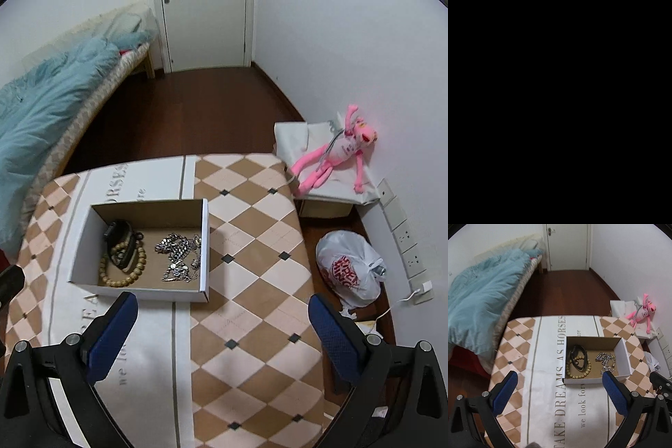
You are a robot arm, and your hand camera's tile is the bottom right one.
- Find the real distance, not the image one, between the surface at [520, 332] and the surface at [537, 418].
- 31.7 centimetres
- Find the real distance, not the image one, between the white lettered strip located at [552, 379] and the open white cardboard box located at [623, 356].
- 22.0 centimetres
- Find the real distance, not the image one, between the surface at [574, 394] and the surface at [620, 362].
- 16.8 centimetres
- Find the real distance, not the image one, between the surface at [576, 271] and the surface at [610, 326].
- 209.0 centimetres
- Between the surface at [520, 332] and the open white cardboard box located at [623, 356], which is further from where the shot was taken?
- The surface at [520, 332]
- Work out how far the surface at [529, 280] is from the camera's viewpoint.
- 176.8 centimetres
